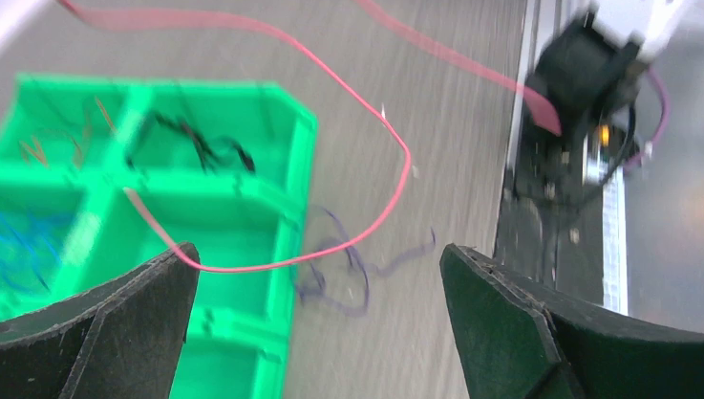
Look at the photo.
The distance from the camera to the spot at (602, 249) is 17 in.
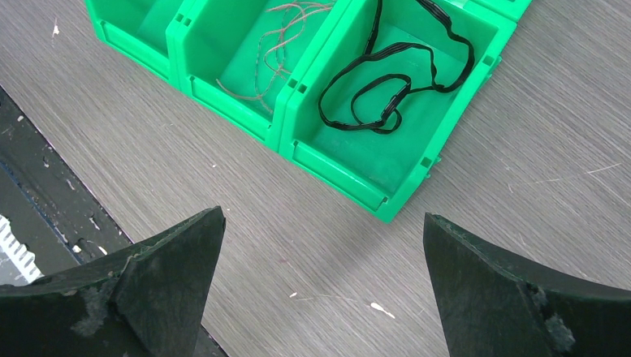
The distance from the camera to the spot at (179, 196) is 15 in.
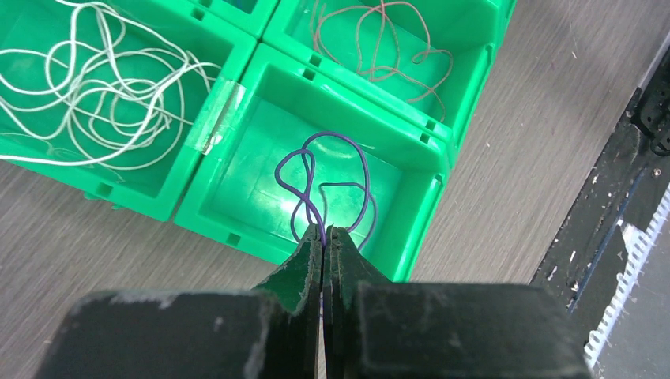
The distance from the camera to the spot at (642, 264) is 16 in.
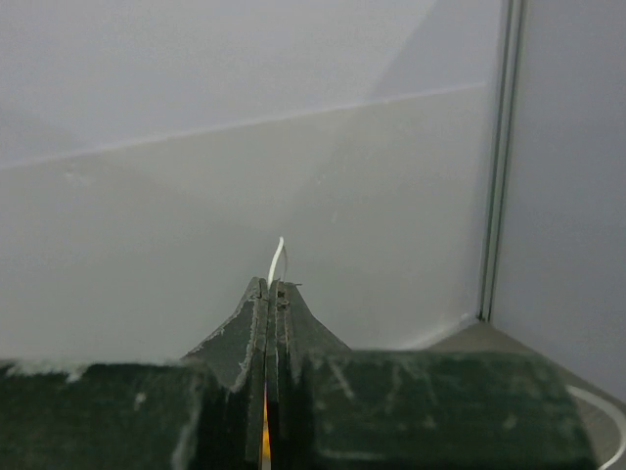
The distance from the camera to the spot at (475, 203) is 40 in.
